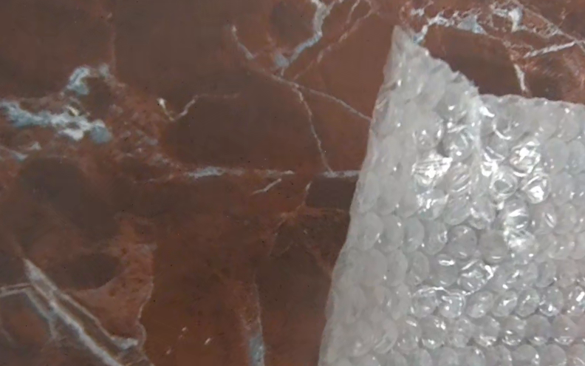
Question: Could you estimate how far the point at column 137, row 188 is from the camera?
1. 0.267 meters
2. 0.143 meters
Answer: 2

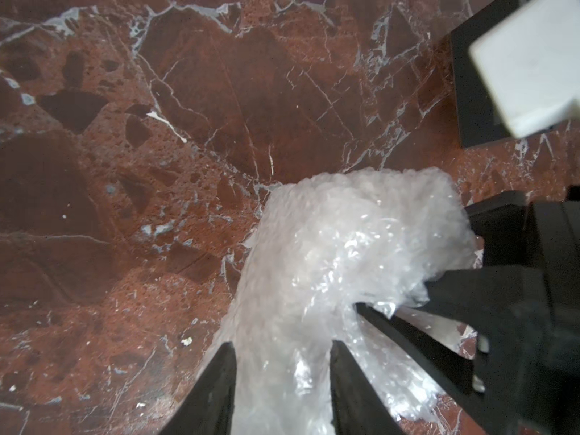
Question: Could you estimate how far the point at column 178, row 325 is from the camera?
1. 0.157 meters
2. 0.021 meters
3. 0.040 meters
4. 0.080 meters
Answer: 1

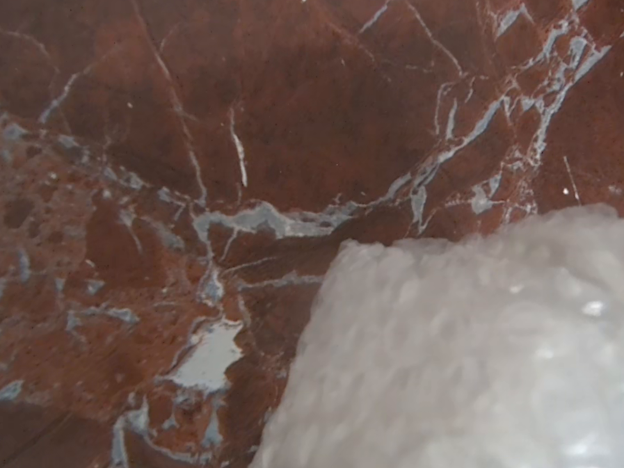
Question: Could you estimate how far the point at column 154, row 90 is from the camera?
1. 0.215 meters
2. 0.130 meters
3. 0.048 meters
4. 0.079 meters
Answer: 2

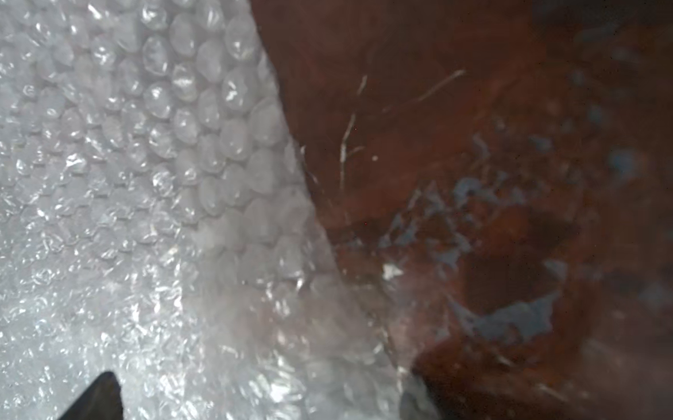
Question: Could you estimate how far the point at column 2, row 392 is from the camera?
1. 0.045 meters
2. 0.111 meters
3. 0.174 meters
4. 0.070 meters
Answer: 3

